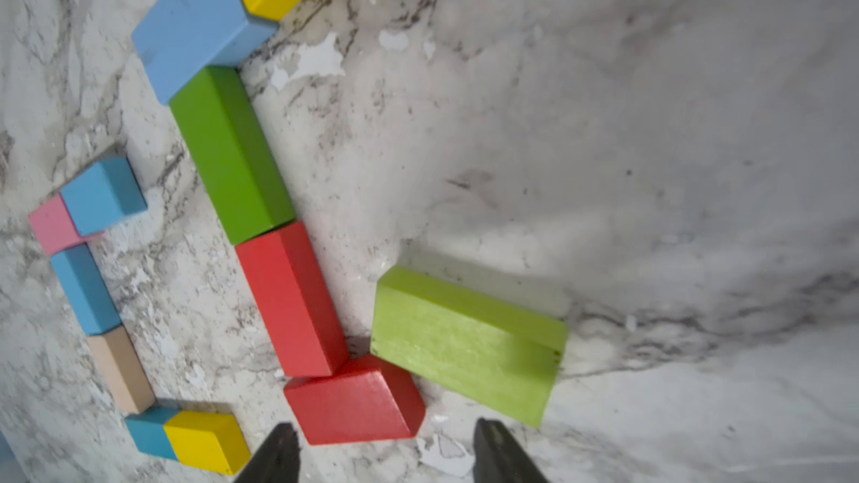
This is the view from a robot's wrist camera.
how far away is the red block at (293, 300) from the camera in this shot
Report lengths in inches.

5.8 in

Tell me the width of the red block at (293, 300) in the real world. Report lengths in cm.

3.1 cm

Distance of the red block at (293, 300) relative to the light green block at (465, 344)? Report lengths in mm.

70 mm

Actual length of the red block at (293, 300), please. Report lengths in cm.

6.0 cm

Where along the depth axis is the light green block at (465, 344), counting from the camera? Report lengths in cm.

11.5 cm

